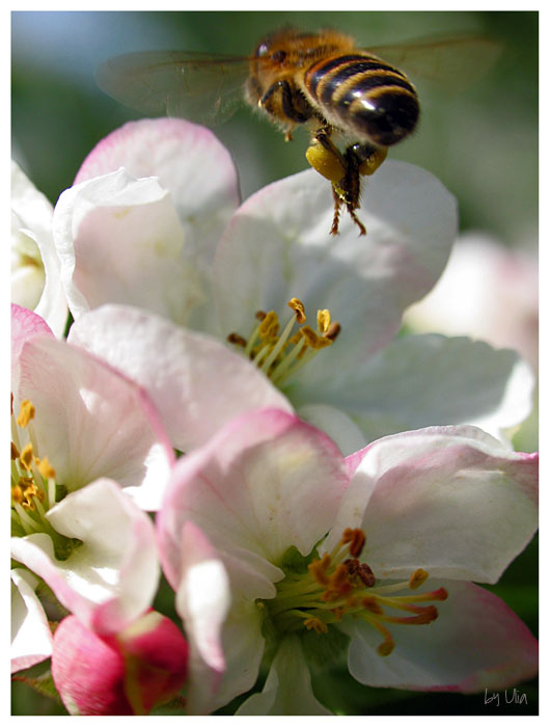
Input: How far into the scene is the apple blossom at pixel (330, 402), counting from the camera?
(a) 0.044 m (b) 0.094 m
Output: b
Input: Find the distance between the flying bee at pixel (305, 93) and the camera.
(a) 0.270 m (b) 0.088 m (c) 0.154 m
Output: b
Input: Please tell me how long the flying bee at pixel (305, 93) is.
(a) 0.040 m (b) 0.024 m
Output: b
